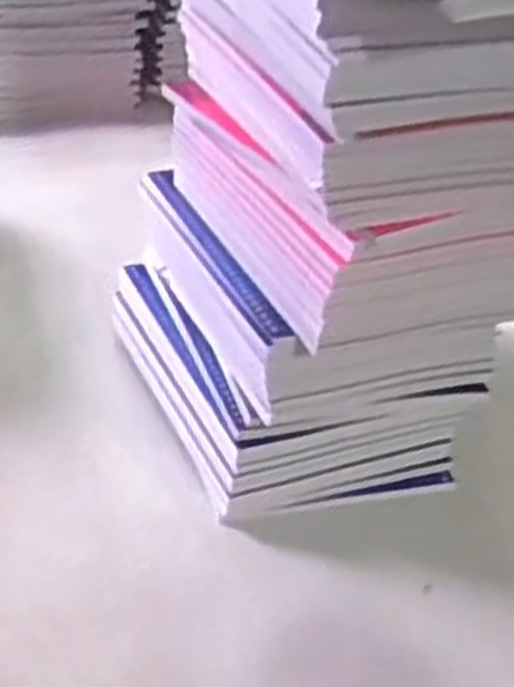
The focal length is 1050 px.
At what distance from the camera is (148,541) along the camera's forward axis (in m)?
0.565

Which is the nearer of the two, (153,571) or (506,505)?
(153,571)

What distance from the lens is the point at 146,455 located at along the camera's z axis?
2.048 ft

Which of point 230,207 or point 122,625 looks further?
point 230,207

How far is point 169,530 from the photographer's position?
1.882 feet

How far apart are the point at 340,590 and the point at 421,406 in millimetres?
121

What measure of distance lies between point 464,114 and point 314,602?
0.913 ft

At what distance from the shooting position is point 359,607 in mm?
550

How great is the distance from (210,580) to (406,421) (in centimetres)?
15.2

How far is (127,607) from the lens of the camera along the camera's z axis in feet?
1.730

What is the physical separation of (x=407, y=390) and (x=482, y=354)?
0.048 metres

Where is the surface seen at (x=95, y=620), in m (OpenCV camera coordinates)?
(-0.081, 0.139, 0.519)

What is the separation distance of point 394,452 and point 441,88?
209 mm

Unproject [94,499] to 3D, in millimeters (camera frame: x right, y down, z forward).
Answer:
(-93, 89, 592)

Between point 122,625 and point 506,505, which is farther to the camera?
point 506,505

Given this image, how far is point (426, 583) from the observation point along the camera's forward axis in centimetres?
56.4

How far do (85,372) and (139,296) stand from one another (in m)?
0.063

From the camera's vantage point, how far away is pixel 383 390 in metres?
0.612

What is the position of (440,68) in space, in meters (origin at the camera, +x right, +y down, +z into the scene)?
(0.100, -0.151, 0.588)

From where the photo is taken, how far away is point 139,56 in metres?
0.952

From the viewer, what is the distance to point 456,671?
0.521 m
